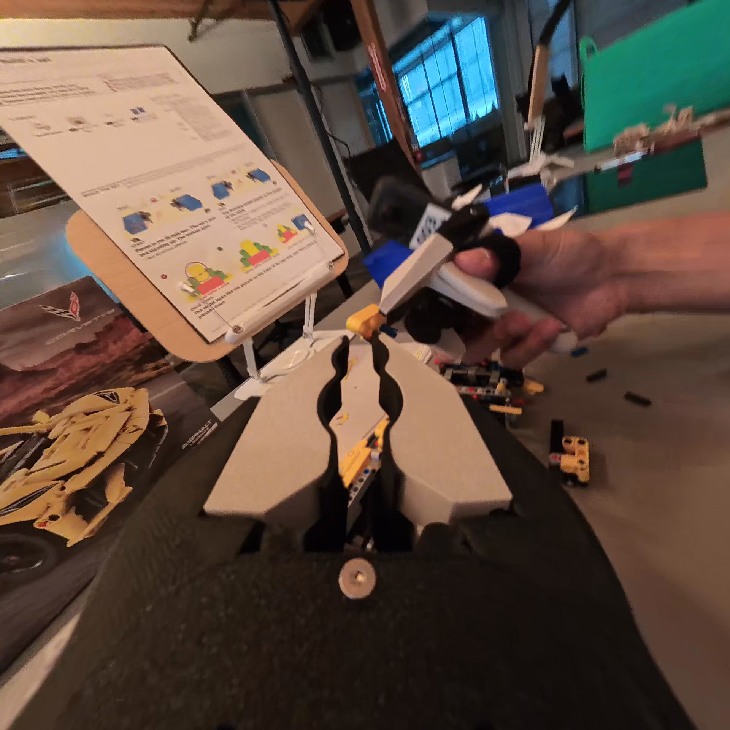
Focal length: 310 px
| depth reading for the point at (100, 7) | 2.76 meters |
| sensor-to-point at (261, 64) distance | 3.82 meters |
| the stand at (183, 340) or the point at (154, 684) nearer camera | the point at (154, 684) |
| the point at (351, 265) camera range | 4.64 meters |
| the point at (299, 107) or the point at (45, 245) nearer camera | the point at (45, 245) |
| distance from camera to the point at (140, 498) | 0.36 meters |
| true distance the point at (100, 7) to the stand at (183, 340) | 4.52 meters |
